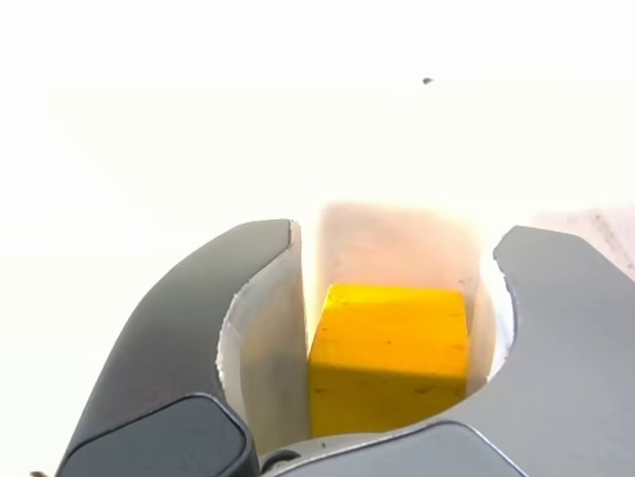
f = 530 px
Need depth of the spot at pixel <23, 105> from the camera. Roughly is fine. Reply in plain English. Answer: I'd say 0.17 m.
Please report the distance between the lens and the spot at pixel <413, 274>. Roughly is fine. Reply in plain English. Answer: Approximately 0.17 m.
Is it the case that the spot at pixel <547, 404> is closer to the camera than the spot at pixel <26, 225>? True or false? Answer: true
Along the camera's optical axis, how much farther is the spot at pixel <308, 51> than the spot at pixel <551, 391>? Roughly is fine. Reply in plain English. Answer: My estimate is 0.08 m.
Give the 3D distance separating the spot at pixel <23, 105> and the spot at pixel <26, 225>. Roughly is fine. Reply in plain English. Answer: I'd say 0.04 m.
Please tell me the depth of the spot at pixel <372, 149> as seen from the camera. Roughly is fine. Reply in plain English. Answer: 0.15 m or so.
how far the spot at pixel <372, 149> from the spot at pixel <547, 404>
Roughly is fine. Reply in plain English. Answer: roughly 0.10 m
